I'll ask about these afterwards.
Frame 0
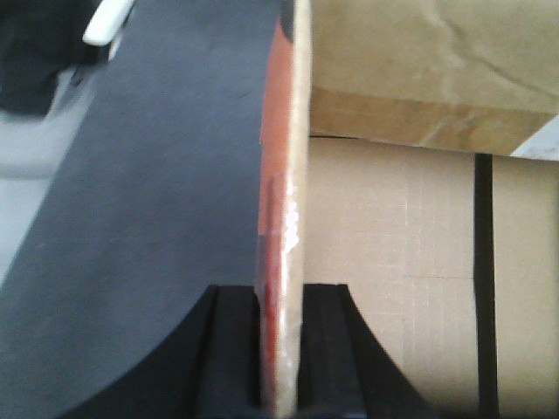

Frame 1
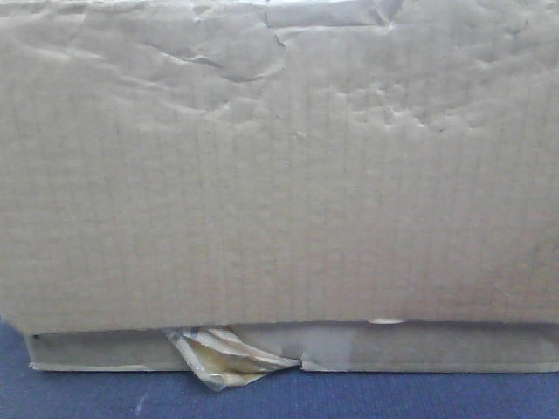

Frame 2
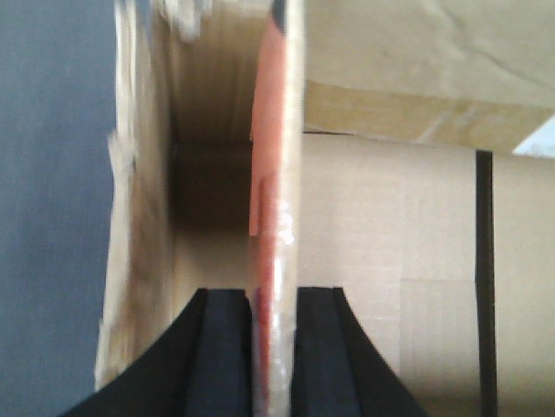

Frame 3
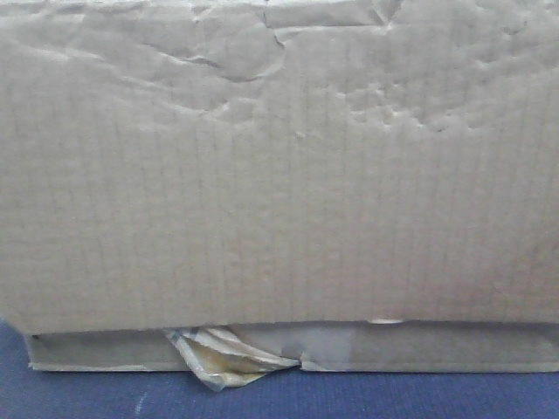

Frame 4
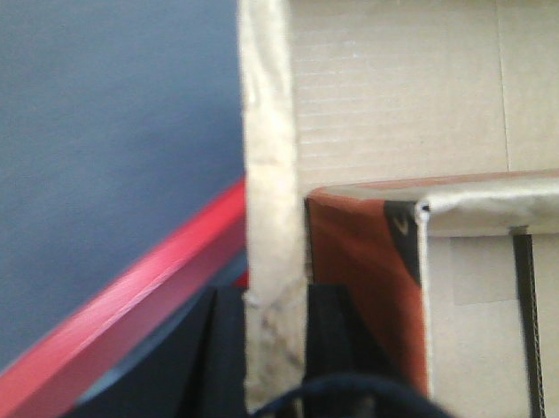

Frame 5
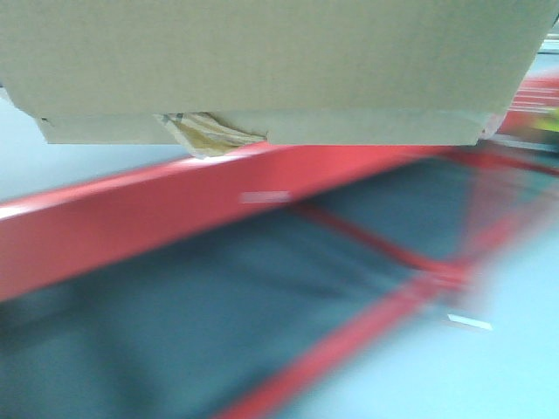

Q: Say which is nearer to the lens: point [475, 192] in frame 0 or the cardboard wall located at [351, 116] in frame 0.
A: The cardboard wall located at [351, 116] in frame 0
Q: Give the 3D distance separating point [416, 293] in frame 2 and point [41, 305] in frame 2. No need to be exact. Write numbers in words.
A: Twenty-eight centimetres
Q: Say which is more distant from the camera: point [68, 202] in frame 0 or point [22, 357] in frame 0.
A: Point [68, 202] in frame 0
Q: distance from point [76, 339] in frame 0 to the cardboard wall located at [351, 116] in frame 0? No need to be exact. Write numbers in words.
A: Thirty-nine centimetres
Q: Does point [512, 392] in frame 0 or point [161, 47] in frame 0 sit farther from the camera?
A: Point [161, 47] in frame 0
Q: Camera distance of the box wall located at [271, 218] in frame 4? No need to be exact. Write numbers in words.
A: Ten centimetres
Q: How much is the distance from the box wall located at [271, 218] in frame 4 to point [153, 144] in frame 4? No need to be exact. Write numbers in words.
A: Forty-two centimetres
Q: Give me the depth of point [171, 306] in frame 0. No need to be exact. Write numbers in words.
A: Forty-eight centimetres
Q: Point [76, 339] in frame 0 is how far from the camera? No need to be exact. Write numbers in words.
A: Forty-six centimetres
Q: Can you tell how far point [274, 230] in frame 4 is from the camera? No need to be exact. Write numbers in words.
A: Ten centimetres
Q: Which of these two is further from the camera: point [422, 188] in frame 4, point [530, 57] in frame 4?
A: Point [530, 57] in frame 4
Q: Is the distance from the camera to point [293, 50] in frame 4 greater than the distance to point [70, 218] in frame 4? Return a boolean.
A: False
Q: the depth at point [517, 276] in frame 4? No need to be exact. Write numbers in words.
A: Twenty-six centimetres
